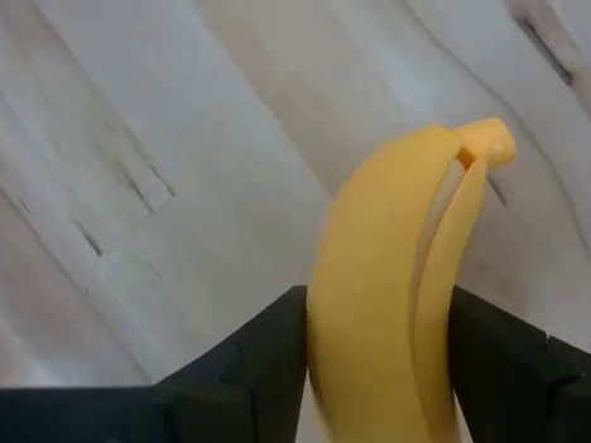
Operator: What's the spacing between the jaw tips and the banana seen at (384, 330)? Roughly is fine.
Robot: 1 in
